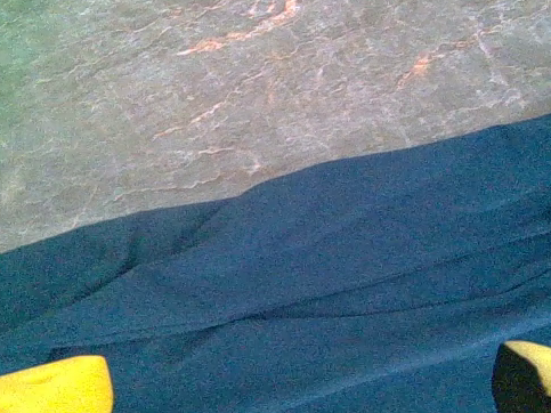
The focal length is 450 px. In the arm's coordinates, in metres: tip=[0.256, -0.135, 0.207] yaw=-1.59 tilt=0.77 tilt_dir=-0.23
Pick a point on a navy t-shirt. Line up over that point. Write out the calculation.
Navy t-shirt: pixel (369, 268)
Going straight down, the gripper lands at: (242, 349)
Error right in the image ≈ 0.081 m
Error up in the image ≈ 0.050 m
Image right, in the arm's axes = (cos(yaw), sin(yaw)) = (cos(-1.59), sin(-1.59)) = (-0.019, -1.000)
Image up, in the arm's axes = (-sin(yaw), cos(yaw)) = (1.000, -0.019)
Move = error right × image right + error up × image up = 0.081 × (-0.019, -1.000) + 0.050 × (1.000, -0.019) = (0.048, -0.082) m
New position = tip + move = (0.256, -0.135) + (0.048, -0.082) = (0.304, -0.217) m
Length of the move = √(0.048² + (-0.082)²) = 0.095 m
Lined up before moving (within 0.02 m)? 0.095 ≥ 0.02, so no
